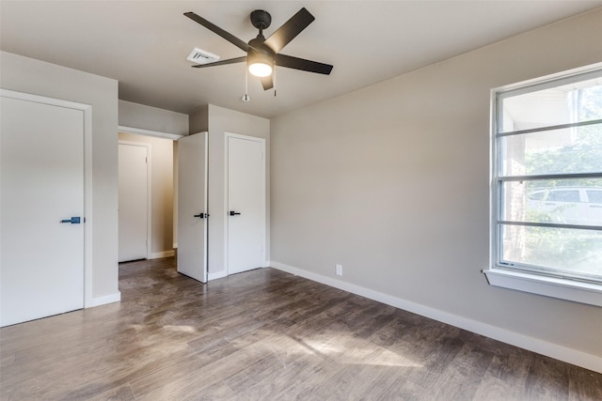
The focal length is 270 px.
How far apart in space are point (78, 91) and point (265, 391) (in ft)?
11.2

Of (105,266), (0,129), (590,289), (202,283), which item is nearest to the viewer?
(590,289)

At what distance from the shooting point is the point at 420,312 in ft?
9.37

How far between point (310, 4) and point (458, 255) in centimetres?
246

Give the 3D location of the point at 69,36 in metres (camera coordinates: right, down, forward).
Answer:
(-1.93, -1.37, 2.28)

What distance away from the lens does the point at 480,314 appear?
2.47 meters

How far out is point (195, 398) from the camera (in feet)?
5.55

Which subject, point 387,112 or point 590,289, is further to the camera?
point 387,112

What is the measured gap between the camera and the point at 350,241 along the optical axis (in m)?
3.51

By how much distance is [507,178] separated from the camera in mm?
2387

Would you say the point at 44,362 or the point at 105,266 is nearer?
the point at 44,362

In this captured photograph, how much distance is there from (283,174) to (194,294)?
2184 mm

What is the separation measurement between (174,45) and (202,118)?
5.66ft

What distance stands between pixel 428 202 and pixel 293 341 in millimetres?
1862

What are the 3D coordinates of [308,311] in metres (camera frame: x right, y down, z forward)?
(0.08, 1.20, 2.97)

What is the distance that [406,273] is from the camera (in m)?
2.97

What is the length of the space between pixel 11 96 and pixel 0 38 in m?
0.50

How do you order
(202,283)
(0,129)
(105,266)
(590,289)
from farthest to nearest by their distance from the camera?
(202,283), (105,266), (0,129), (590,289)

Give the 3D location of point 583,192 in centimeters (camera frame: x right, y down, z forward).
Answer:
(213, -6, 206)

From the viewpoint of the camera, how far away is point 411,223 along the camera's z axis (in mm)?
2926

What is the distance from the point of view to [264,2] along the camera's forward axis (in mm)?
1844

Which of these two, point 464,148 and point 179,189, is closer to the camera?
point 464,148

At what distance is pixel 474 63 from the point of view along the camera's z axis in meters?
2.48
